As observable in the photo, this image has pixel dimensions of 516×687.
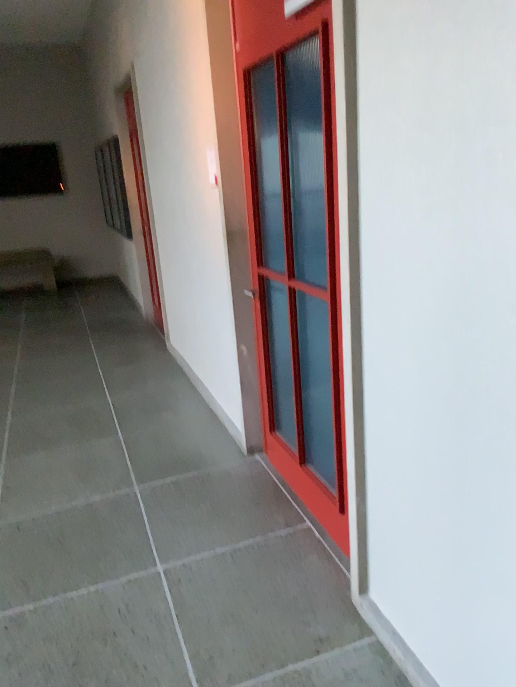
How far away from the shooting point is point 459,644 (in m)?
1.53

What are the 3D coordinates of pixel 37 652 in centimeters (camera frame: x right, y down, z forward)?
(-76, 110, 198)

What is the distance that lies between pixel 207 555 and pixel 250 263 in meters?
1.37

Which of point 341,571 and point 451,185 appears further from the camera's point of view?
point 341,571

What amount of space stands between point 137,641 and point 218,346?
1744 mm

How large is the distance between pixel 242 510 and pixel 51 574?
0.86 m

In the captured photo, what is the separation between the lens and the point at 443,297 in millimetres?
1364

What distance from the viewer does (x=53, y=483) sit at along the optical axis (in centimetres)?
304

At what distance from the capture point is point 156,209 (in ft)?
16.0

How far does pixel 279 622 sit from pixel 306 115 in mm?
2803

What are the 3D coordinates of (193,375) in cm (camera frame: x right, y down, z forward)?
(-48, 30, 434)

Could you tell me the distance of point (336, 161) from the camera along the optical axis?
5.47ft

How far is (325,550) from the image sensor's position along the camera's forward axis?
232 cm

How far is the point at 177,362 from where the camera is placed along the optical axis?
477cm

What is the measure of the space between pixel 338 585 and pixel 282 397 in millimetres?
896

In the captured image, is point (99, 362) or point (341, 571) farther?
point (99, 362)

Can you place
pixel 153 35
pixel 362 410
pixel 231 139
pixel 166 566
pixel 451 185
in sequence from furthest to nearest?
pixel 153 35 > pixel 231 139 > pixel 166 566 > pixel 362 410 > pixel 451 185

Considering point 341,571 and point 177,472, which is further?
point 177,472

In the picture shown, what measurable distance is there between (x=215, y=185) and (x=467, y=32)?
1.86 meters

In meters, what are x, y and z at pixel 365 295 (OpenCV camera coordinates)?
(0.33, -0.12, 1.72)

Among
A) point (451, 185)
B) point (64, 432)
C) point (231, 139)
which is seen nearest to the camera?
point (451, 185)

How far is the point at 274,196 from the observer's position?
2.67 meters

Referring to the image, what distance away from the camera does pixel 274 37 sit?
2.16m
